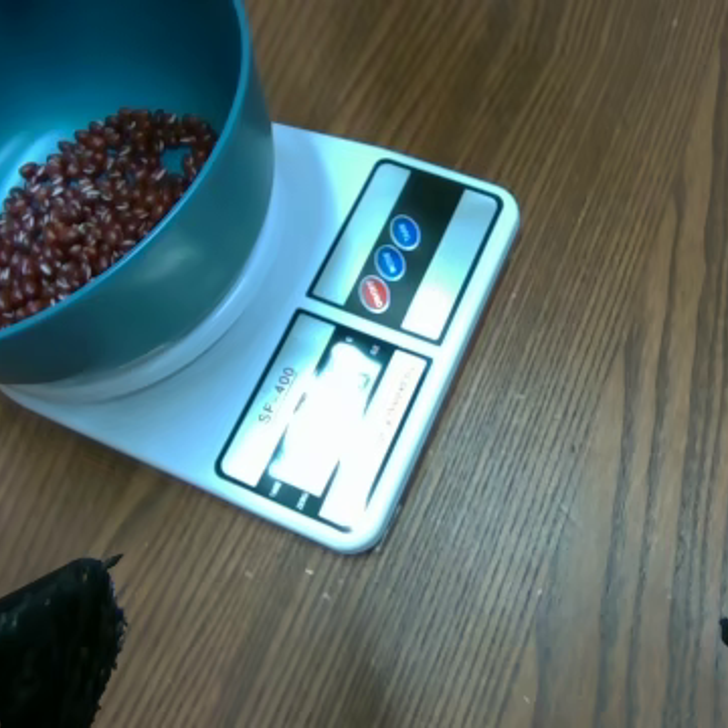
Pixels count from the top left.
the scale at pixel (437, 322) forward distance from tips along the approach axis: 6.1 inches.
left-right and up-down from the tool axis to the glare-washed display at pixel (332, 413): Left: 1.5 inches and down: 1.8 inches.
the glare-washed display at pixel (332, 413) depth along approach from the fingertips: 5.2 inches.
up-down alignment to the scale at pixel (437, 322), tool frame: Down: 0.8 inches.
